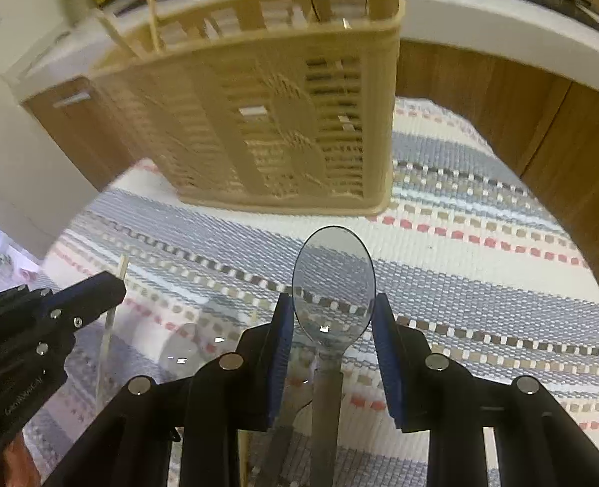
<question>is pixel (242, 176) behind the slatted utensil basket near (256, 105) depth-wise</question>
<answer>Yes</answer>
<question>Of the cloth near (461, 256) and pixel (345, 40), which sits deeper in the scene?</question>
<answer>The cloth near (461, 256)</answer>
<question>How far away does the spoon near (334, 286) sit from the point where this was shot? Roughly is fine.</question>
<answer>5 in</answer>
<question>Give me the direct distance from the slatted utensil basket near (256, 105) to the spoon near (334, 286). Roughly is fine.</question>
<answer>4 in</answer>
